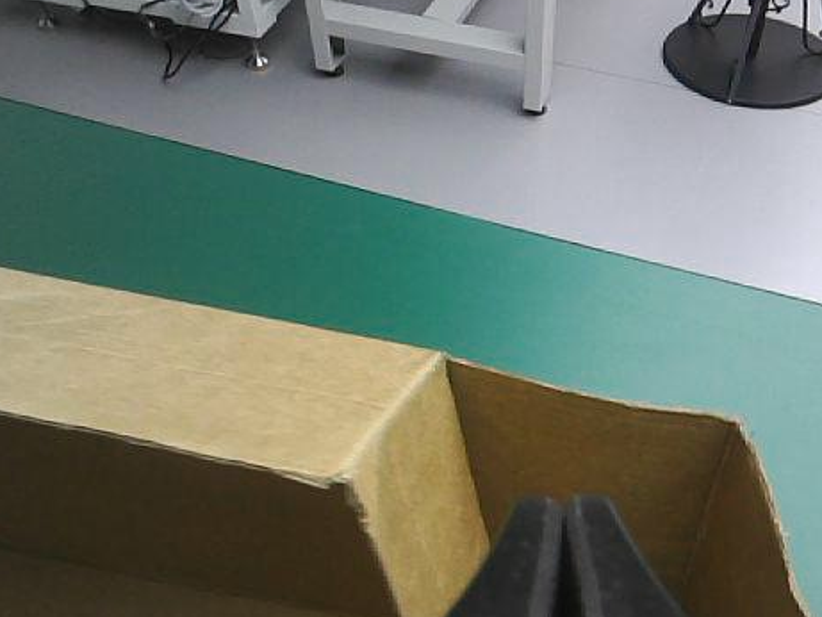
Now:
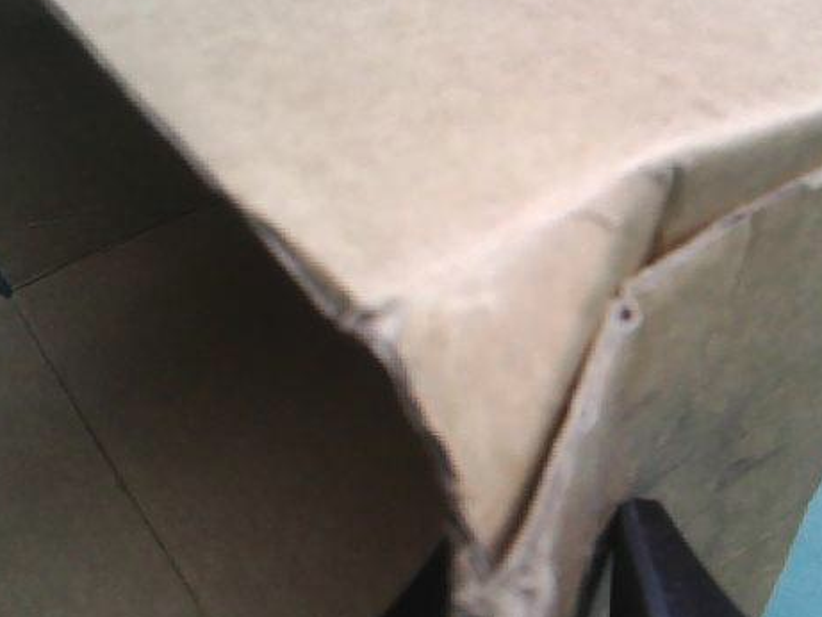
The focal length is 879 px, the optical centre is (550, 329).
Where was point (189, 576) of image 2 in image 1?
out of view
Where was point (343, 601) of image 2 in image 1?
out of view
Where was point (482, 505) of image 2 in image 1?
moved
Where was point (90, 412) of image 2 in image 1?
out of view
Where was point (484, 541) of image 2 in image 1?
moved
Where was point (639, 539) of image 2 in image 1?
on the gripper
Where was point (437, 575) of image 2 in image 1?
on the gripper
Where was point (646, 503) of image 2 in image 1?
on the gripper
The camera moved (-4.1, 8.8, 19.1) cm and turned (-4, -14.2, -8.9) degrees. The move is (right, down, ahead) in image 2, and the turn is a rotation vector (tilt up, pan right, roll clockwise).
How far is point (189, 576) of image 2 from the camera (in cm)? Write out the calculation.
In image 1: out of view, so can't triangulate
Estimated depth ≈ 27.5 cm
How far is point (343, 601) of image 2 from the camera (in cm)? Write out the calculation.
In image 1: out of view, so can't triangulate
Estimated depth ≈ 26.4 cm
